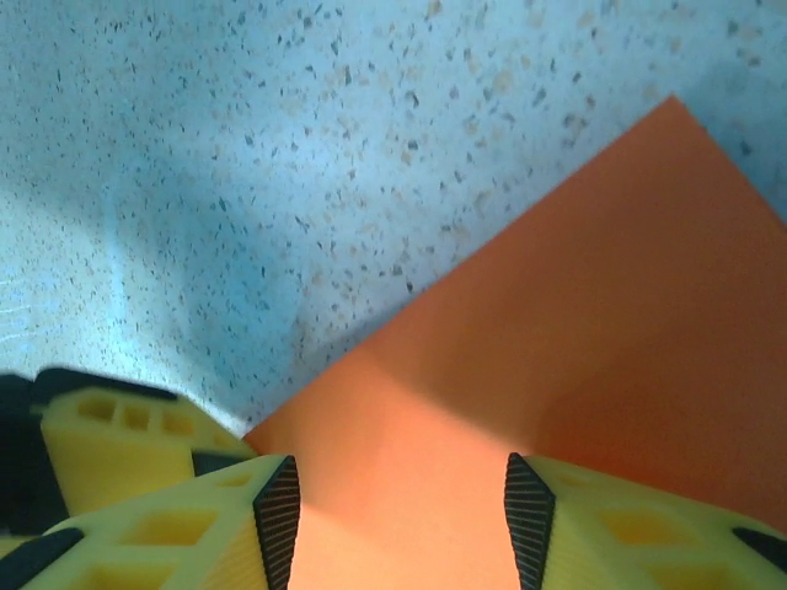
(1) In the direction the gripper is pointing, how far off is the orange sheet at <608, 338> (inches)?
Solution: 0.3in.
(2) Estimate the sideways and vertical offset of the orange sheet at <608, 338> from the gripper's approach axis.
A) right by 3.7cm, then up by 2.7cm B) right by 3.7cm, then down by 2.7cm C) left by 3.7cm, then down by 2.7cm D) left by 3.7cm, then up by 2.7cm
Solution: A
